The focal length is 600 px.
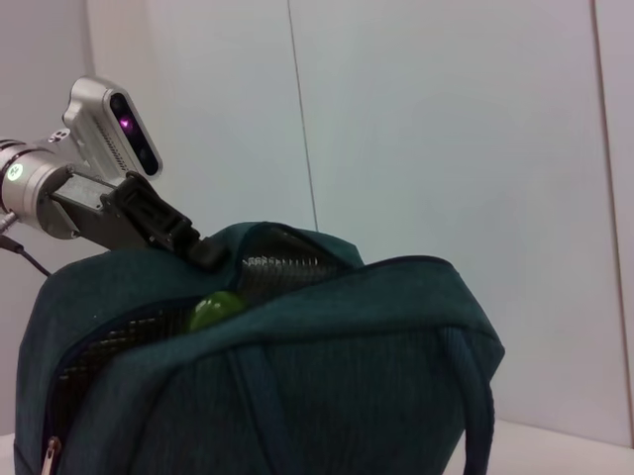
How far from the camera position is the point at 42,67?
133.3 centimetres

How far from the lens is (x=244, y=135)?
83.9 centimetres

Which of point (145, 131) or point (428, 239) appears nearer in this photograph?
point (145, 131)

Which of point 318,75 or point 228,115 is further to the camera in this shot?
point 228,115

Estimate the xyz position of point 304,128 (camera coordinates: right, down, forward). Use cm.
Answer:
(-2.4, -13.7, 73.4)

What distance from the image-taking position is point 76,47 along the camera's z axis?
4.489 feet

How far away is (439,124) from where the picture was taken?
0.579m

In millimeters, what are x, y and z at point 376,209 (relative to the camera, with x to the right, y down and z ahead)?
(58, -34, 657)

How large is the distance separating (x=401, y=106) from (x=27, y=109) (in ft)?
3.353

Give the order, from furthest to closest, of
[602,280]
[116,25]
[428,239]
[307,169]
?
[116,25] → [307,169] → [428,239] → [602,280]

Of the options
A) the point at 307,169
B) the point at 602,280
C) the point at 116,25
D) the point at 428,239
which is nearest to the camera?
the point at 602,280

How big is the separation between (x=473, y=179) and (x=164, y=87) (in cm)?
63.9

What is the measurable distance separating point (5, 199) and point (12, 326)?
3.346 ft

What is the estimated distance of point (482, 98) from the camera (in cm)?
53.9

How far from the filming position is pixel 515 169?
0.525 metres

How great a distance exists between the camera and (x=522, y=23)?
501 mm

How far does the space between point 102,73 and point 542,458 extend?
1080 millimetres

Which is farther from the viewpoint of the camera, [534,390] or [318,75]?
[318,75]

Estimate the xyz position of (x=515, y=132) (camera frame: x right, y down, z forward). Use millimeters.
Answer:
(165, -93, 520)

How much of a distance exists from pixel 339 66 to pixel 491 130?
21.4cm

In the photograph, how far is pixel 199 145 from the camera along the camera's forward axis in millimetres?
941

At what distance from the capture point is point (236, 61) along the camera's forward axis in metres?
0.835

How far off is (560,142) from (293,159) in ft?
1.159
